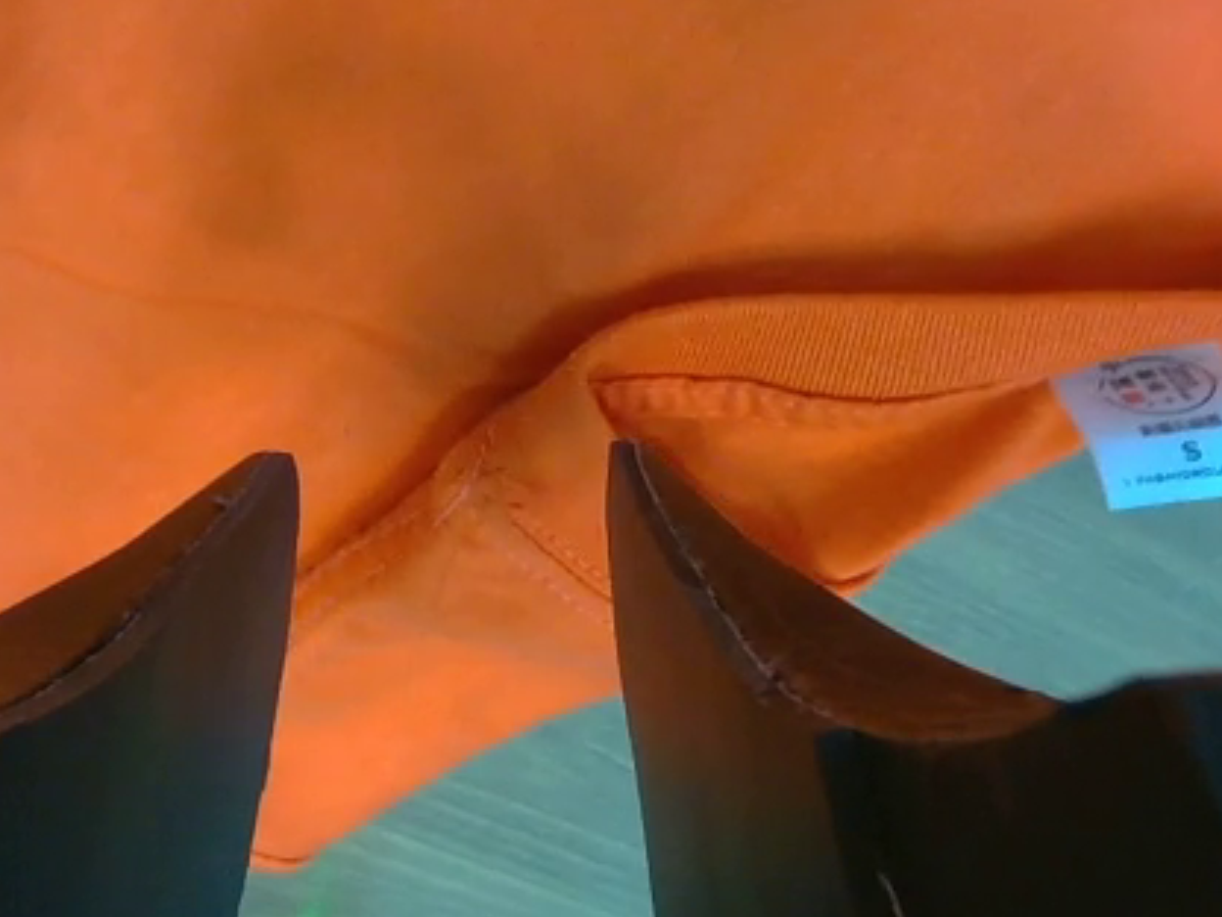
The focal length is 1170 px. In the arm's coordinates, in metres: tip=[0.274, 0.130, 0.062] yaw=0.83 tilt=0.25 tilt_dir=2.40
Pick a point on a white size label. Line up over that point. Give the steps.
White size label: at (1176, 418)
Spot straight below the gripper: (455, 317)
Offset right in the picture ≈ 0.108 m
Offset up in the picture ≈ -0.011 m
Picture right, in the arm's axes = (cos(yaw), sin(yaw)) = (cos(0.83), sin(0.83)) = (0.675, 0.738)
Picture up, in the arm's axes = (-sin(yaw), cos(yaw)) = (-0.738, 0.675)
Move = offset right · picture right + offset up · picture up = 0.108 · (0.675, 0.738) + (-0.011) · (-0.738, 0.675) = (0.081, 0.072) m
Goal = tip + move = (0.274, 0.130) + (0.081, 0.072) = (0.355, 0.202) m
Distance to move = √(0.081² + 0.072²) = 0.108 m
Already lined up (within 0.02 m)? 0.108 ≥ 0.02, so no
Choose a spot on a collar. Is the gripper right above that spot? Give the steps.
Collar: at (926, 360)
Spot straight below the gripper: (455, 317)
Offset right in the picture ≈ 0.069 m
Offset up in the picture ≈ -0.001 m
Picture right, in the arm's axes = (cos(yaw), sin(yaw)) = (cos(0.83), sin(0.83)) = (0.675, 0.738)
Picture up, in the arm's axes = (-sin(yaw), cos(yaw)) = (-0.738, 0.675)
Move = offset right · picture right + offset up · picture up = 0.069 · (0.675, 0.738) + (-0.001) · (-0.738, 0.675) = (0.047, 0.050) m
Goal = tip + move = (0.274, 0.130) + (0.047, 0.050) = (0.321, 0.180) m
Distance to move = √(0.047² + 0.050²) = 0.069 m
Lined up (within 0.02 m)? 0.069 ≥ 0.02, so no
